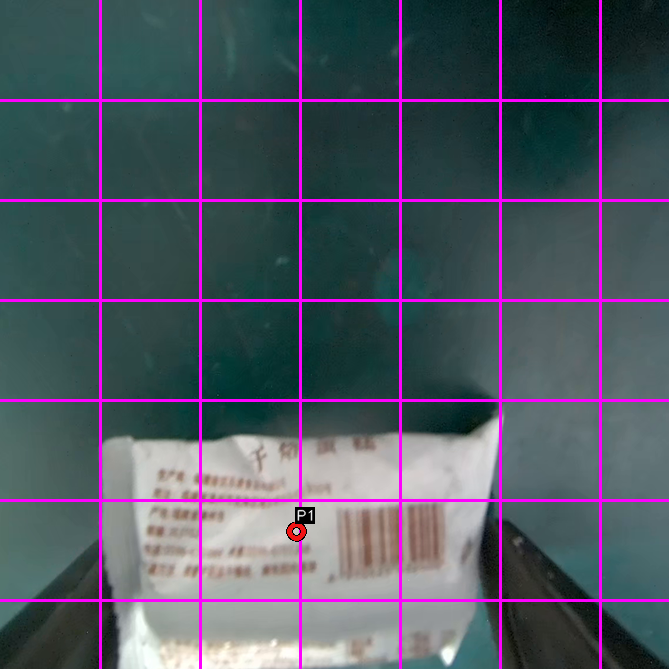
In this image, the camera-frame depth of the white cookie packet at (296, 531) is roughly eighty-two millimetres.
